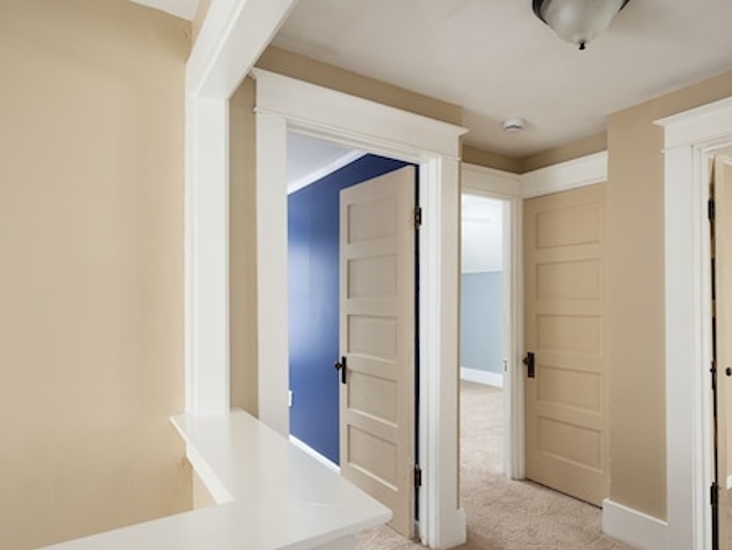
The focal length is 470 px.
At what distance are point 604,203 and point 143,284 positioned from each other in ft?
8.65

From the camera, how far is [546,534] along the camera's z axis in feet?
8.18

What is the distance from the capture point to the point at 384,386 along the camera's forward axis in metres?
2.77

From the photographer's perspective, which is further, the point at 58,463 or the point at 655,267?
the point at 655,267

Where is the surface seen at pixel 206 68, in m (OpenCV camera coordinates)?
(-0.50, -0.65, 1.57)

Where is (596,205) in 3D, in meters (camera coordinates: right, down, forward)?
(1.51, -0.45, 2.93)

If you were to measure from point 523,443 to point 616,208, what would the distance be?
185cm

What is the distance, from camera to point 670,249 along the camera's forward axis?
2.24 m

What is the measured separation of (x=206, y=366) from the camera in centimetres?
169

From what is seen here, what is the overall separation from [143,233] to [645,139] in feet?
7.99

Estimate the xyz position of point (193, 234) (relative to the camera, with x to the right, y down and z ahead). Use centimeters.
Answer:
(-61, -14, 173)

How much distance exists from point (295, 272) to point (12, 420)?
113 inches

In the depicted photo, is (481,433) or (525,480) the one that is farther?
(481,433)

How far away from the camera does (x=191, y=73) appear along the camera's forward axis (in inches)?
68.9

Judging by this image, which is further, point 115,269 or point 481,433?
point 481,433

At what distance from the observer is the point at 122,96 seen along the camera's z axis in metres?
1.72

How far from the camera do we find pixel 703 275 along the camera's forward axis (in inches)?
84.7

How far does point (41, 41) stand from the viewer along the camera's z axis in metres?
1.62

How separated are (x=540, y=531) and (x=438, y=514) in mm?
675

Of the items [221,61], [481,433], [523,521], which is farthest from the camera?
[481,433]

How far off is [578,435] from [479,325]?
4754 mm

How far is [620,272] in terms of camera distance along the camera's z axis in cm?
249

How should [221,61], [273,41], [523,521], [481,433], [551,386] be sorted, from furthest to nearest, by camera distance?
[481,433] > [551,386] > [523,521] > [273,41] > [221,61]
